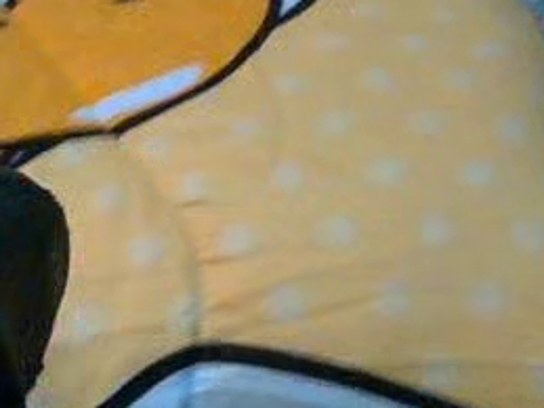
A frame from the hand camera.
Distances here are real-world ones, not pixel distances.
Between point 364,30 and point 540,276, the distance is 120mm.
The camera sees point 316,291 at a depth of 260mm.
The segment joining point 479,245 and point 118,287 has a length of 112mm.
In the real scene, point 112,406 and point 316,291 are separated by 68mm, point to point.
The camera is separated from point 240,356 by 253mm.
